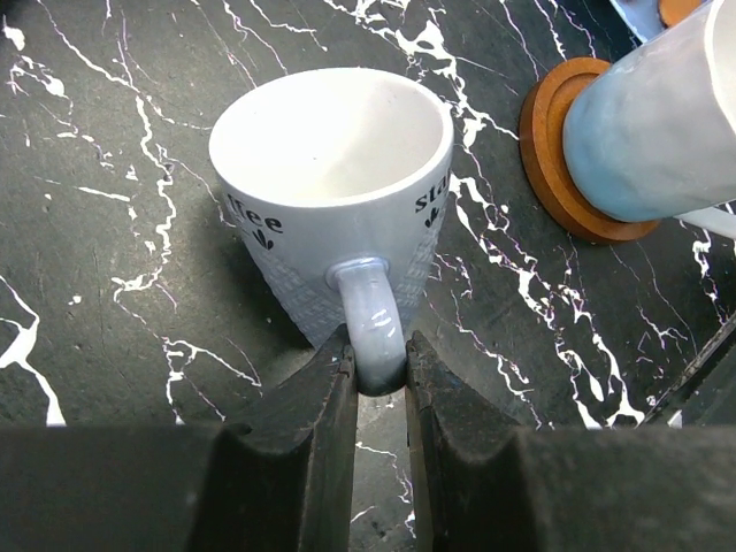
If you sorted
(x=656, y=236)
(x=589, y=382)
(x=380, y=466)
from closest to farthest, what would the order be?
(x=380, y=466)
(x=589, y=382)
(x=656, y=236)

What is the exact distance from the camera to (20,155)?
18.6 cm

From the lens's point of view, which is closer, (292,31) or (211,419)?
(211,419)

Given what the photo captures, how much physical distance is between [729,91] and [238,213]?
23.1cm

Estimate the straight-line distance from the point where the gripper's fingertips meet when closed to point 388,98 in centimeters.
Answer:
7.7

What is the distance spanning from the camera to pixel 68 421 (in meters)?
0.179

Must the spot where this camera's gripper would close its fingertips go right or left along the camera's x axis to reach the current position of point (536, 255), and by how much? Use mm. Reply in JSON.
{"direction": "right", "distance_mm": 87}

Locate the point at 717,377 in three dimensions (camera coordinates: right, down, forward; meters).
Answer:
(0.223, 0.065, 0.304)

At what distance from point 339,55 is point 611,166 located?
14.2 centimetres

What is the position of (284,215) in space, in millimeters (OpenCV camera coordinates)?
(-20, -15, 124)

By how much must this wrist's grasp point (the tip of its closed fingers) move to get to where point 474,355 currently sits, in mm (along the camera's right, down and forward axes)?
(48, 20, 92)

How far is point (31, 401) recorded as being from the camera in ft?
0.577

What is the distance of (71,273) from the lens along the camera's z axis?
0.611ft

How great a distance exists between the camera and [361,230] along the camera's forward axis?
12.7 centimetres

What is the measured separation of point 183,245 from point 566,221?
194 millimetres

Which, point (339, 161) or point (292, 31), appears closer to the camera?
point (339, 161)

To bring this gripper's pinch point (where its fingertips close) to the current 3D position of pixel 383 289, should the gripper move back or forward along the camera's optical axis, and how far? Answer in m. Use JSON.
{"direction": "back", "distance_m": 0.021}

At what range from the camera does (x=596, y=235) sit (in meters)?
0.267

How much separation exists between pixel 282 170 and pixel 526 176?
162mm

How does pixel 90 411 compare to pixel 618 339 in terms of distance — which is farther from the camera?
pixel 618 339

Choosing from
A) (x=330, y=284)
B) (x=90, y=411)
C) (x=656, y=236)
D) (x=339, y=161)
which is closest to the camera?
(x=330, y=284)

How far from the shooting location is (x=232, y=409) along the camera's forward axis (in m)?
0.199

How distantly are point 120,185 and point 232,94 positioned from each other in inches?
2.41

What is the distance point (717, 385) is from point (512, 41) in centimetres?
24.8

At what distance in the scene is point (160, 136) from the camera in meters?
0.204

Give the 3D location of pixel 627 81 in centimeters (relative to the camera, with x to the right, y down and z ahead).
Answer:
(11.8, -8.9, 22.0)

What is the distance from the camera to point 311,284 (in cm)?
14.3
